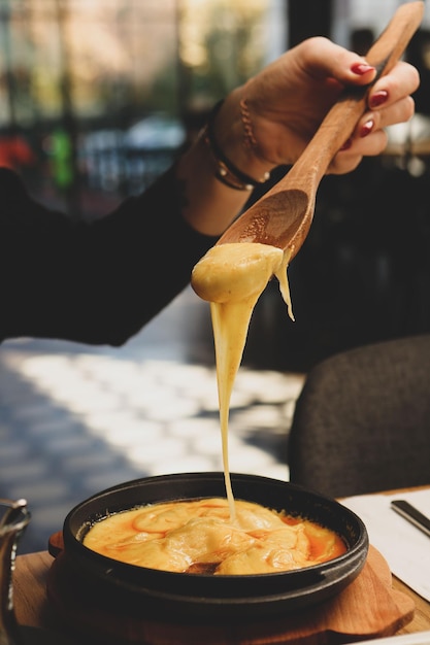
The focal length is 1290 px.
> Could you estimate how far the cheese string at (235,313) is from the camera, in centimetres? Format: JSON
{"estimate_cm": 90.4}
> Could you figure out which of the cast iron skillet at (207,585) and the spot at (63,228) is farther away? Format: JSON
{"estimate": "spot at (63,228)"}
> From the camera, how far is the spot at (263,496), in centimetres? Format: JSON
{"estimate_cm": 90.5}
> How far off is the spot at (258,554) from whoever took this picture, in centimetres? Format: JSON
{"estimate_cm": 80.8}
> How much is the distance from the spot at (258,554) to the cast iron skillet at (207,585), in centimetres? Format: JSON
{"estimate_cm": 5.8}
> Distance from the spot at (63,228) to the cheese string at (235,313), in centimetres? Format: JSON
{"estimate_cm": 39.2}
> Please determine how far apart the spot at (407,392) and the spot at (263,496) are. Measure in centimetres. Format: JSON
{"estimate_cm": 34.0}
